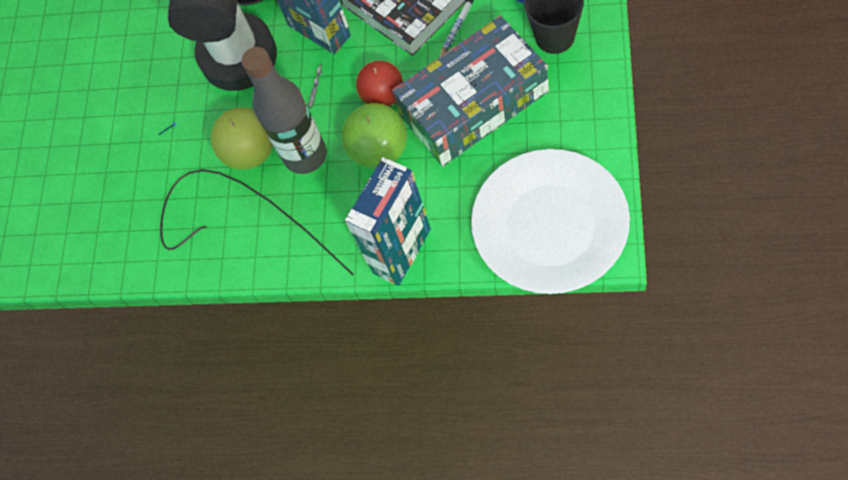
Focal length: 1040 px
Comparing the spot at x=343, y=464 with the bottle located at x=284, y=115, the nearer to the camera is the bottle located at x=284, y=115.
From the lens, the cup located at x=554, y=16 is about 4.5 feet away.
Between the bottle located at x=284, y=115 and the cup located at x=554, y=16, the distance is 1.3 feet.
Along the camera's viewing axis, the box located at x=471, y=90 is 4.2 feet out.
